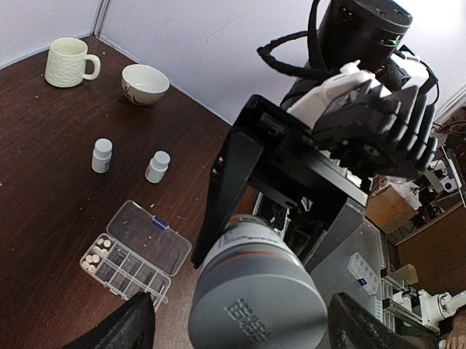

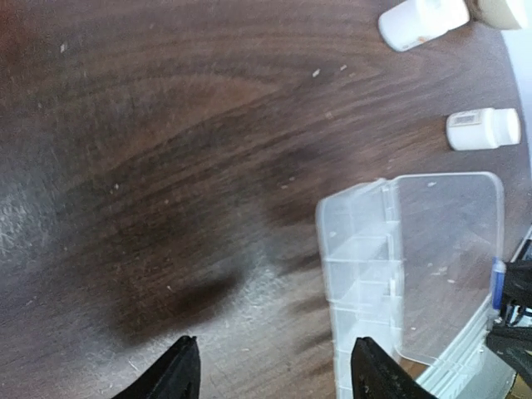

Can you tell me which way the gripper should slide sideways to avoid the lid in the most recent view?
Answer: left
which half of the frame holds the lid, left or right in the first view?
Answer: left
